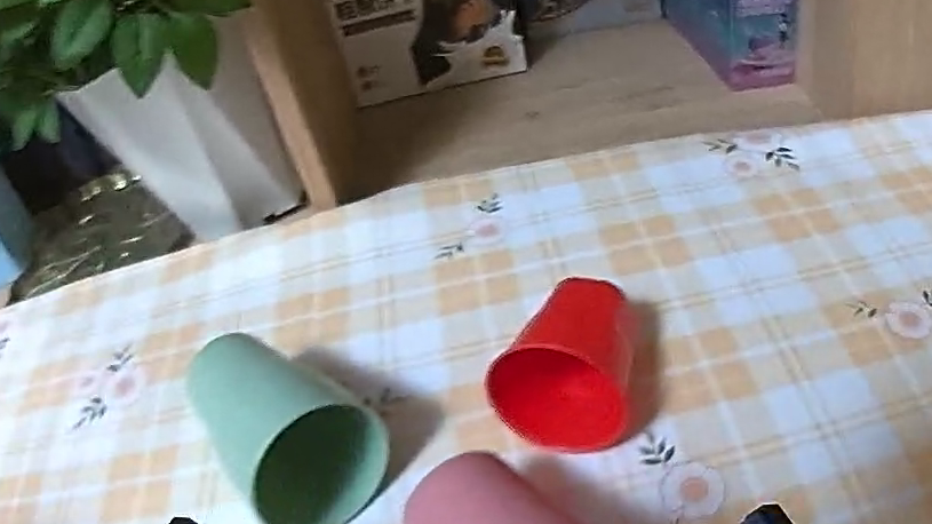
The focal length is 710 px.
How wide is the green cup at column 307, row 455, for grasping purposes in mm?
Answer: 62
Let's figure out how wide the red cup at column 560, row 378 is. [mm]
Answer: 61
